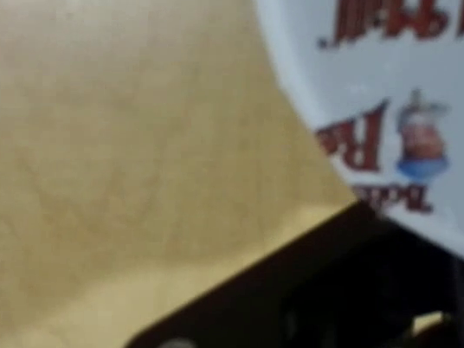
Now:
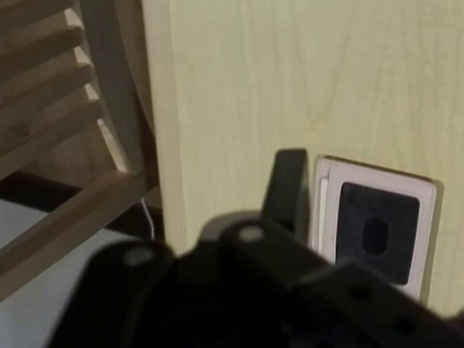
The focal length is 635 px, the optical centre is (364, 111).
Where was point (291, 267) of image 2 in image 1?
on the gripper
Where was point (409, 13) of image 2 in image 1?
out of view
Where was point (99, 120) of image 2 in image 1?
out of view
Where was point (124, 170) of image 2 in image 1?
out of view
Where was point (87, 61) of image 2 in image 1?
out of view
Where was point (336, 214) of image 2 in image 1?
out of view
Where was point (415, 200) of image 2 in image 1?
out of view
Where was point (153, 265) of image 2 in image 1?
on the gripper
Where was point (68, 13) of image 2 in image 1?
out of view
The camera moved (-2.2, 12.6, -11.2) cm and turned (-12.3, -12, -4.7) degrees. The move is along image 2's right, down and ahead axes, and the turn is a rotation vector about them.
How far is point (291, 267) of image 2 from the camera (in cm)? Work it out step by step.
In image 1: it moves with the camera, so can't triangulate
Depth by eye ~ 10.4 cm
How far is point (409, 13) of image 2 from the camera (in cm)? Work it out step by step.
In image 1: out of view, so can't triangulate
Depth by eye ~ 34.8 cm
